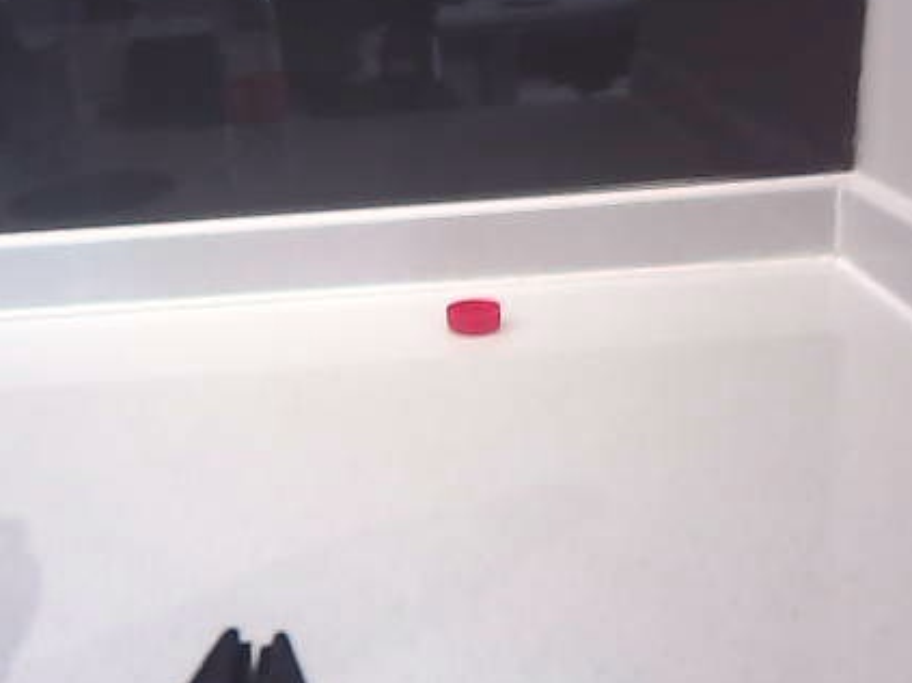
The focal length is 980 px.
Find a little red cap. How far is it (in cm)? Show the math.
Location: (471, 315)
Edge pixels: (447, 317), (501, 317)
Apparent size = 501 - 447 = 54 px
True size ≈ 3.3 cm
Distance from the camera = focal length * true size / apparent size = 980 * 3.3 / 54 = 59.9 cm
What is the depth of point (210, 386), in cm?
55.4
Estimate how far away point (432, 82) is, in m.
0.656
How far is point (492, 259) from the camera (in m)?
0.670
